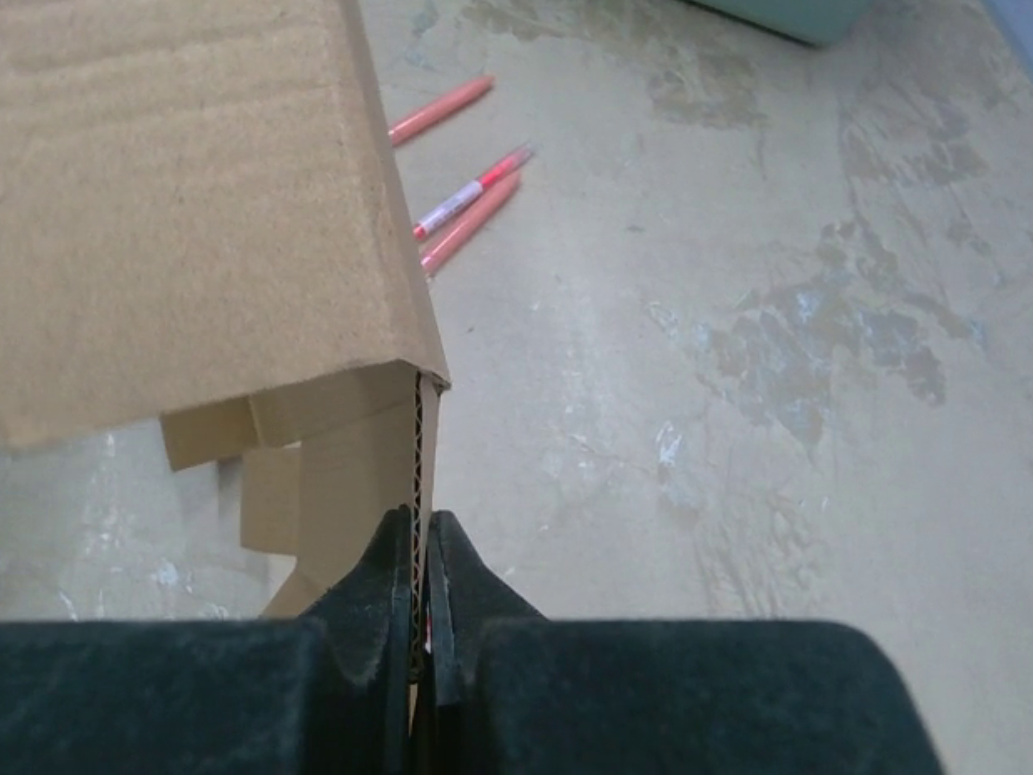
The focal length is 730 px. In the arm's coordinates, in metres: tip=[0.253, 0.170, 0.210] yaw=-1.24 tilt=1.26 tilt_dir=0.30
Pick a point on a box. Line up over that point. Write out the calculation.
Box: pixel (125, 119)
Going straight down, the gripper lands at: (387, 688)
Offset right in the picture ≈ -0.041 m
Offset up in the picture ≈ 0.027 m
Picture right, in the arm's axes = (cos(yaw), sin(yaw)) = (cos(-1.24), sin(-1.24)) = (0.325, -0.946)
Picture up, in the arm's axes = (-sin(yaw), cos(yaw)) = (0.946, 0.325)
Move = offset right × picture right + offset up × picture up = -0.041 × (0.325, -0.946) + 0.027 × (0.946, 0.325) = (0.012, 0.048) m
Target = tip + move = (0.253, 0.170) + (0.012, 0.048) = (0.265, 0.218) m
Length of the move = √(0.012² + 0.048²) = 0.049 m
Lined up already (within 0.02 m)? 0.049 ≥ 0.02, so no
